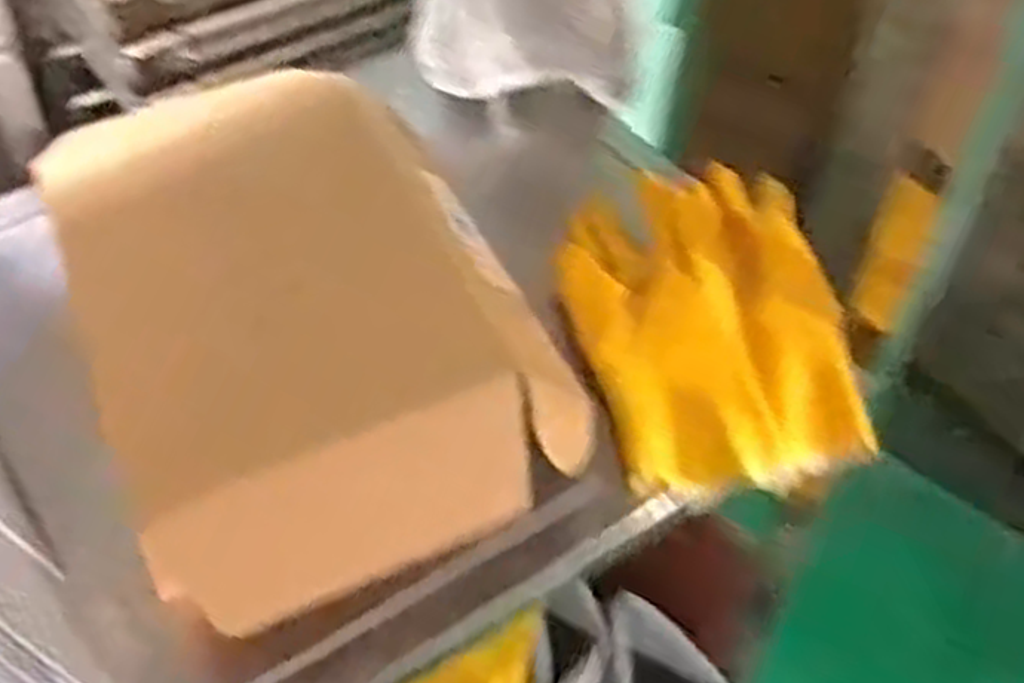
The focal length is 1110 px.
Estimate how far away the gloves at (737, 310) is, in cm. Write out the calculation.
Edges: (651, 174), (775, 493)
True span ≈ 25.7 cm
Span in the image = √((775 − 651)² + (493 − 174)²) = 342 px
Depth = focal length × true span / span in the image = 1110 × 25.7 / 342 = 83.4 cm
